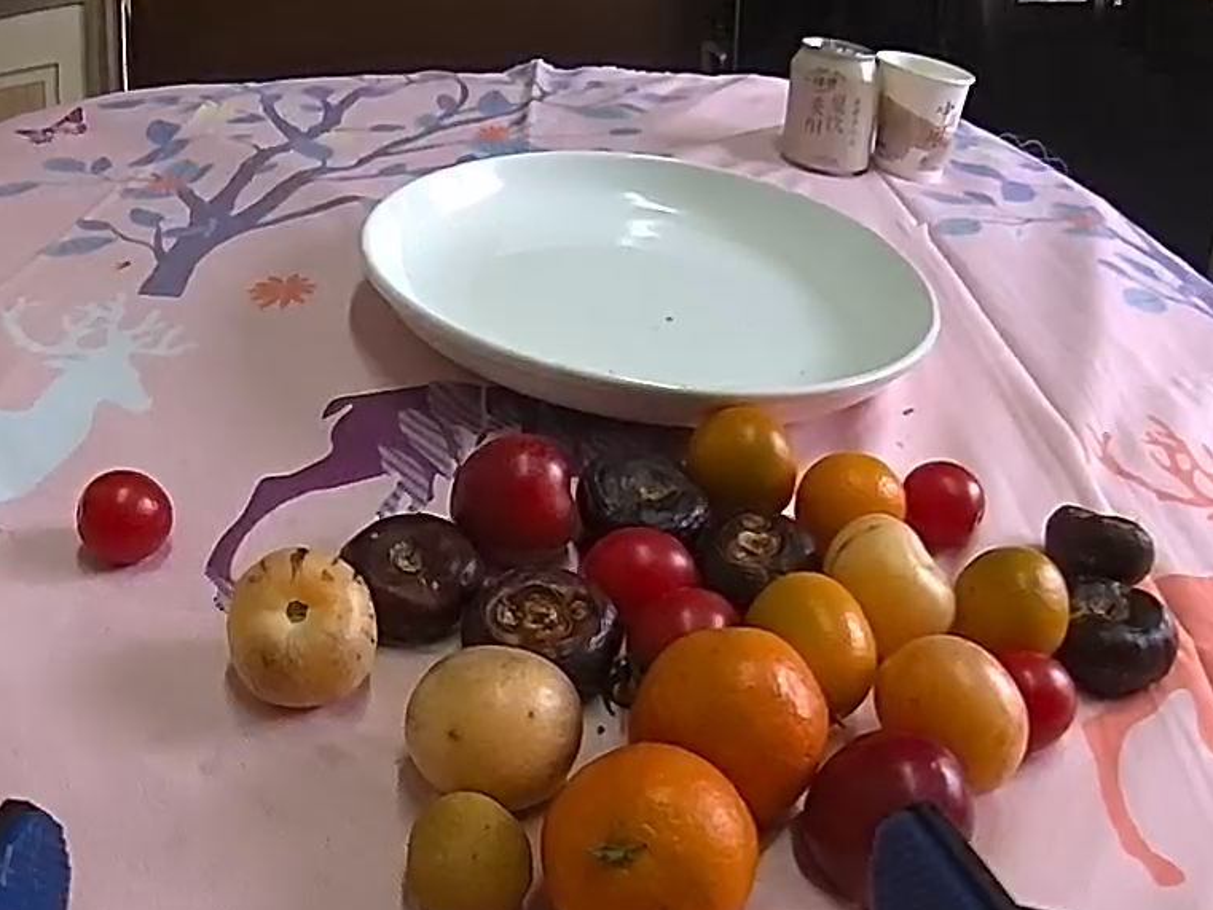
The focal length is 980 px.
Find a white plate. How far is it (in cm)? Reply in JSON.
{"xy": [617, 284], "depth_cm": 44.7}
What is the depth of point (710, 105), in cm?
72.5
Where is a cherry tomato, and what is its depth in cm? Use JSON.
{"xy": [121, 515], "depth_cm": 29.1}
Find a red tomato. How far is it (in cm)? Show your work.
Pixel: (520, 486)
Opposite edges: (450, 499), (573, 499)
Span in the image = 573 − 450 = 123 px
Actual span ≈ 3.6 cm
Depth = focal length × actual span / span in the image = 980 × 3.6 / 123 = 28.7 cm
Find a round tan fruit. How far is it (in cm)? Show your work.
Pixel: (493, 724)
Opposite edges: (409, 702), (579, 744)
Span in the image = √((579 − 409)² + (744 − 702)²) = 175 px
Actual span ≈ 4.0 cm
Depth = focal length × actual span / span in the image = 980 × 4.0 / 175 = 22.4 cm
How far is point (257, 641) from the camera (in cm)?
24.2
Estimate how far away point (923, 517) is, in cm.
30.6
